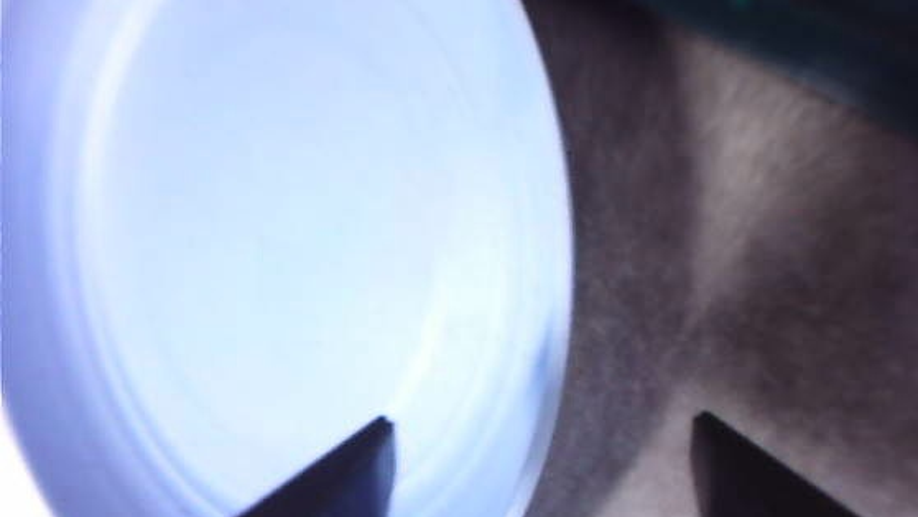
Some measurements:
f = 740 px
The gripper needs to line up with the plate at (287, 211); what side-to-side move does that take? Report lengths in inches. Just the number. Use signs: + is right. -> -2.4
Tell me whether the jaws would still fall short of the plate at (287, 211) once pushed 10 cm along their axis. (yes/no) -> No.
